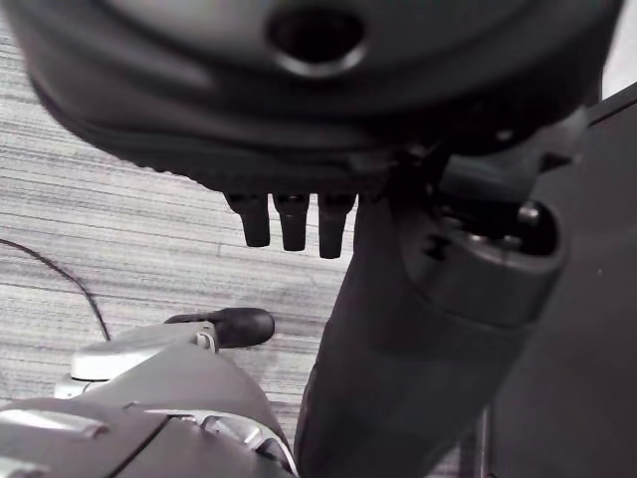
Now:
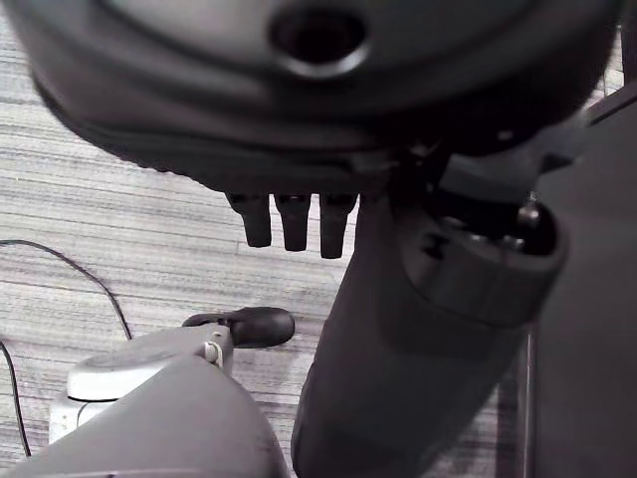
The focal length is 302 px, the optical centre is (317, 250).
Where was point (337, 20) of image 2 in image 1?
on the gripper
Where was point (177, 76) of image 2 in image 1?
on the gripper
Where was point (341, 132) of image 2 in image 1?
on the gripper
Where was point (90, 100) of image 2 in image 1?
on the gripper
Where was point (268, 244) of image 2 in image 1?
on the gripper
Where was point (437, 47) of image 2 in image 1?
on the gripper
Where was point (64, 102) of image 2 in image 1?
on the gripper
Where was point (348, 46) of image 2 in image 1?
on the gripper
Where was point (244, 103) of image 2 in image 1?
on the gripper
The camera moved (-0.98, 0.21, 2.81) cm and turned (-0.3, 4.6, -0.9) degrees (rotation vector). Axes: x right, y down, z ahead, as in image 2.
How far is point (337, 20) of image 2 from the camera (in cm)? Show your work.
Same point in image 1: it moves with the camera, so can't triangulate
Depth by eye: about 4.3 cm
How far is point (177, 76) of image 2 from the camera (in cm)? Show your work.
Same point in image 1: it moves with the camera, so can't triangulate
Depth by eye: about 4.5 cm
